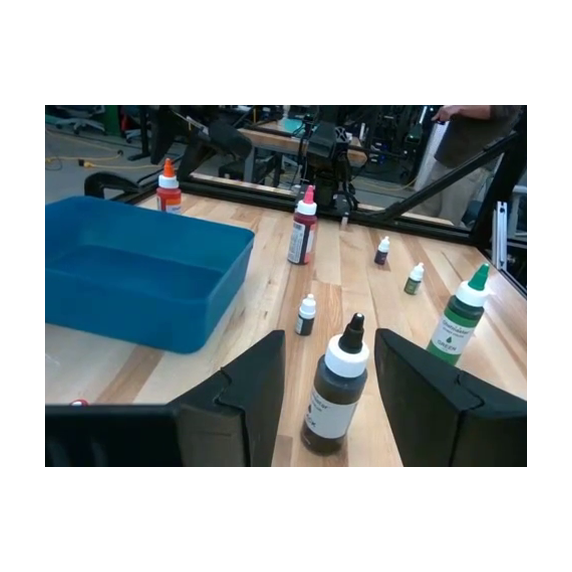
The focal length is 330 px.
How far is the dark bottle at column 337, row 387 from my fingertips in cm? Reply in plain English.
Around 11.3 cm to the dark bottle at column 337, row 387.
